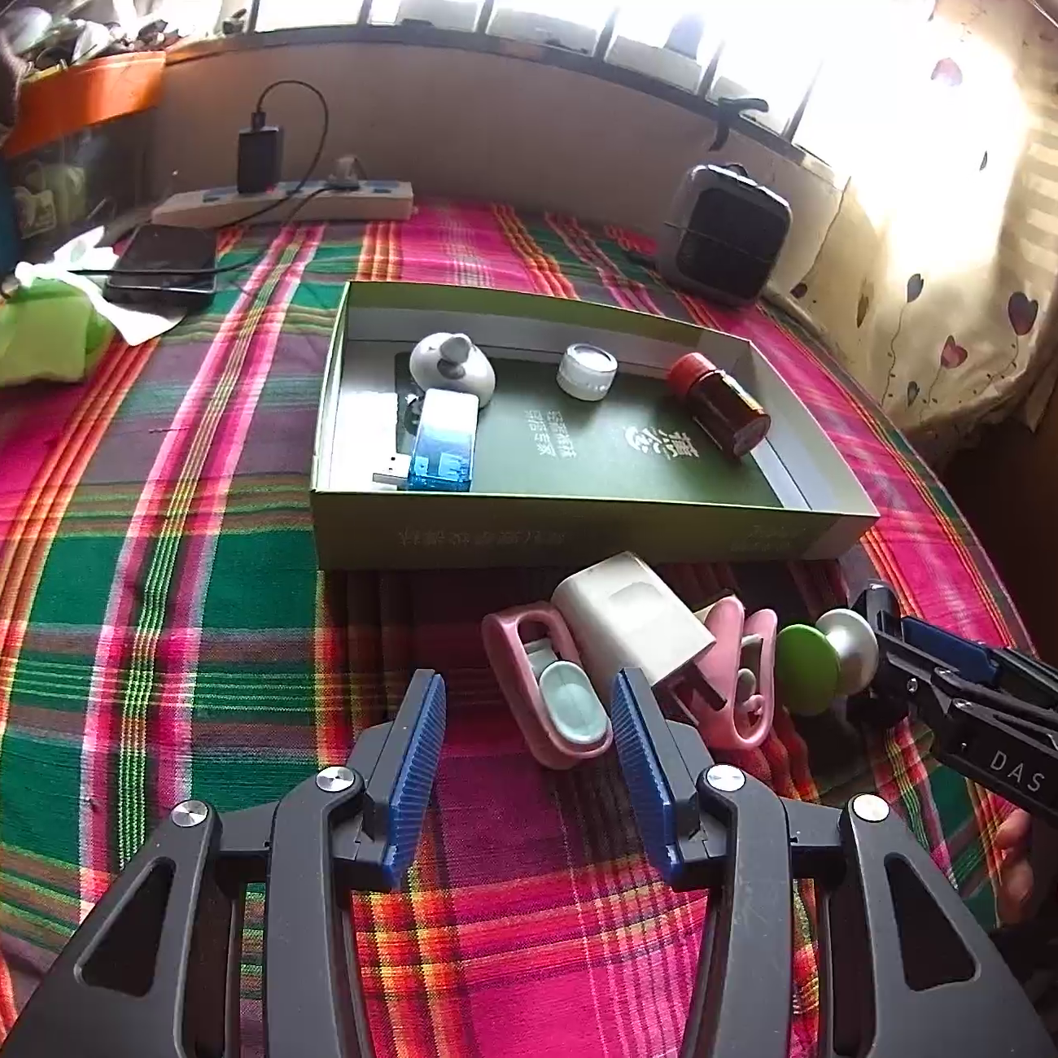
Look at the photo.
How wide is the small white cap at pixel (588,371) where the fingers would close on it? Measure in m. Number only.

0.028

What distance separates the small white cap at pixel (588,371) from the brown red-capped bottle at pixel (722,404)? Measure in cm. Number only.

7.0

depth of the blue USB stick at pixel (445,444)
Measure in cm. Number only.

17.4

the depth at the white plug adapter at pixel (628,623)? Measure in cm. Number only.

13.2

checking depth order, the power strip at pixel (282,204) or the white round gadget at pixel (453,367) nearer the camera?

white round gadget

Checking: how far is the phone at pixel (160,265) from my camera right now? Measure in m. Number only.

0.217

